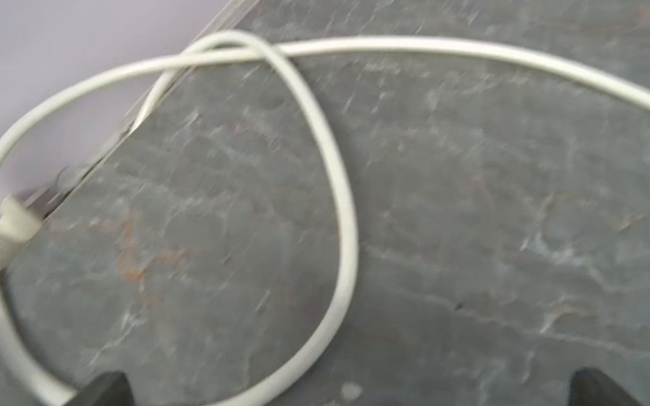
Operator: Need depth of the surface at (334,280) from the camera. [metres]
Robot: 0.196
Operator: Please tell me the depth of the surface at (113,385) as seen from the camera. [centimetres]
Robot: 9.5
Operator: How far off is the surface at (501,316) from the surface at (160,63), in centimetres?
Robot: 22.4
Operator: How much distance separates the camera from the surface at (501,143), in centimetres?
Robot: 21.7
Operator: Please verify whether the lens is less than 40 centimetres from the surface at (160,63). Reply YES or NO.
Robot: YES
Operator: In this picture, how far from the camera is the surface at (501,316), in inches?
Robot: 7.1
